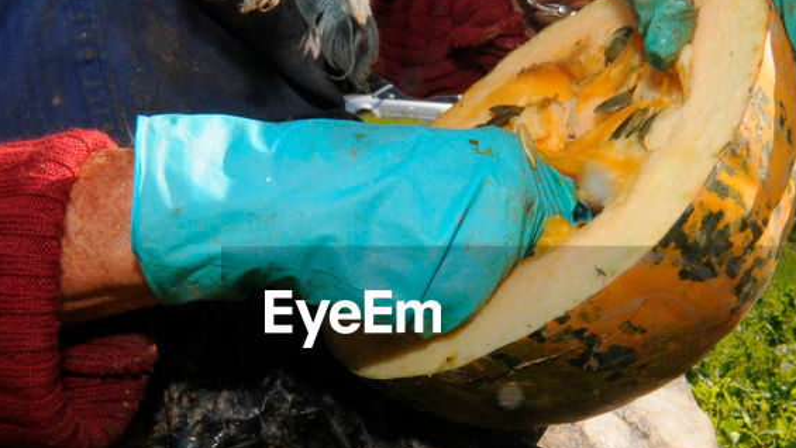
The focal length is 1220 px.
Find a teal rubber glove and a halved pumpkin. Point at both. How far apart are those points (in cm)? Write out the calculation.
Teal rubber glove: at (336, 209), depth ≈ 56.4 cm
Halved pumpkin: at (644, 196), depth ≈ 57.9 cm
Difference in the image plane ≈ 14.5 cm
Depth difference = 57.9 - 56.4 = 1.5 cm
Total distance = √(difference in the image plane² + depth difference²) = √(14.5² + 1.5²) = 14.6 cm
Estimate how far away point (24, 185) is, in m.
0.524
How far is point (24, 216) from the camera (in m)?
0.517
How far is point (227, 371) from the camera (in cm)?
67.6
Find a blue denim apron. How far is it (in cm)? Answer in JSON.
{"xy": [83, 16], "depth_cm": 66.5}
